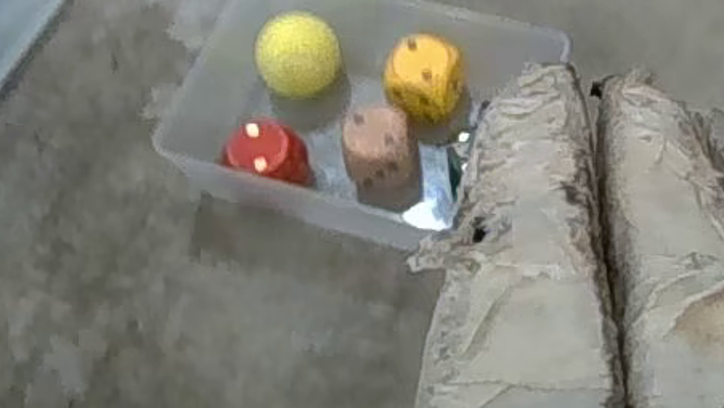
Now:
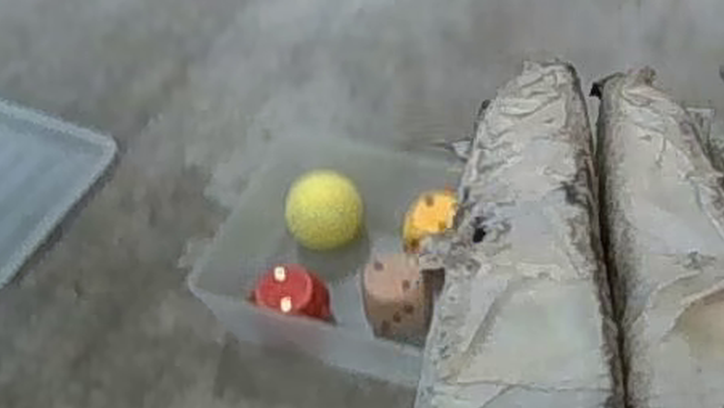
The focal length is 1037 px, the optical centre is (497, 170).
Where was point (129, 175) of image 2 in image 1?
[85, 15]
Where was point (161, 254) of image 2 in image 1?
[125, 103]
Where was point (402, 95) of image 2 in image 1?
out of view
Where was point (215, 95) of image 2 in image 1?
out of view
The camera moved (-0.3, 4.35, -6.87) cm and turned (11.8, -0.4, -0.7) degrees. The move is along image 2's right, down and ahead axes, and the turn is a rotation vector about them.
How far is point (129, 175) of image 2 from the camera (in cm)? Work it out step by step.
Match in image 1: (85, 15)
Lens distortion: small
Without the rotation = (85, 15) rotated by (-11.8, 0.4, 0.7) degrees = (98, 225)
Parallax in y = 225 − 175 = 50 px
Pixels from centre = 225 − 170 = 55 px
Depth = (focal length × move down − pixels from centre × move ahead) ÷ parallax = (1037 × 4.35 − 55 × (-6.87)) ÷ 50 = (4510.95 − (-377.85)) ÷ 50 = 4888.8 ÷ 50 = 97.8 cm
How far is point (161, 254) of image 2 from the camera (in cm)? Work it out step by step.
Match in image 1: (125, 103)
Lens distortion: small
Without the rotation = (125, 103) rotated by (-11.8, 0.4, 0.7) degrees = (130, 313)
Parallax in y = 313 − 254 = 59 px
Pixels from centre = 313 − 170 = 143 px
Depth = (focal length × move down − pixels from centre × move ahead) ÷ parallax = (1037 × 4.35 − 143 × (-6.87)) ÷ 59 = (4510.95 − (-982.41)) ÷ 59 = 5493.36 ÷ 59 = 93.1 cm
